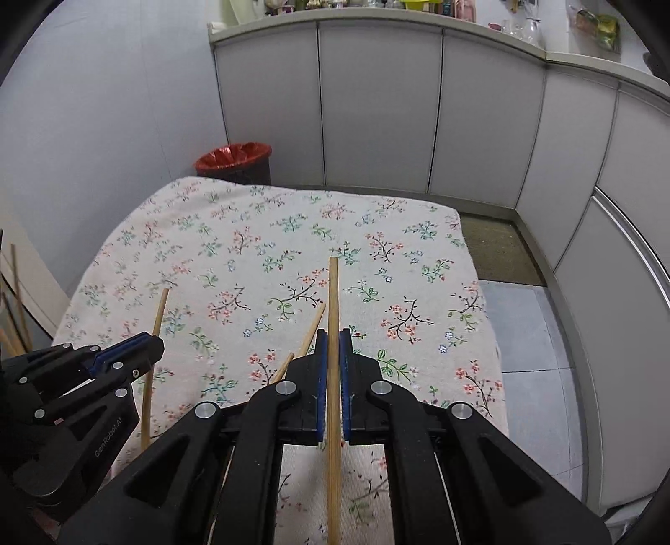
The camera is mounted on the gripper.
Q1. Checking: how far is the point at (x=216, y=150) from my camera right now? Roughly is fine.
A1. 79cm

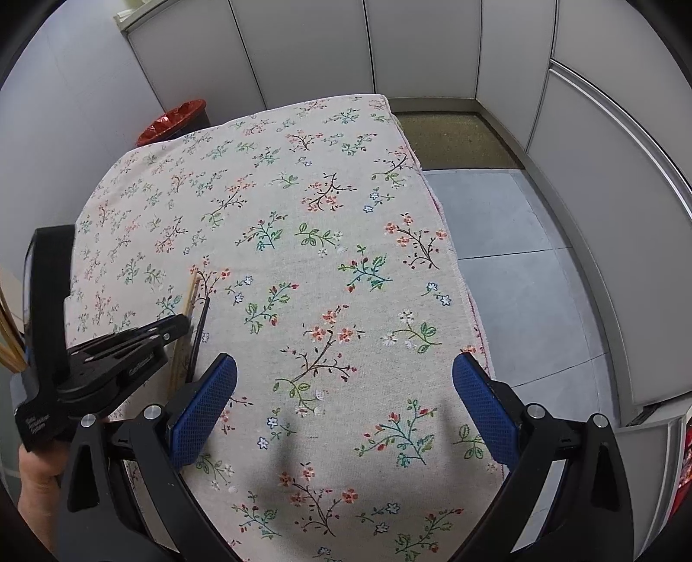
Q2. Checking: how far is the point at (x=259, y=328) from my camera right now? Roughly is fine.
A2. 20cm

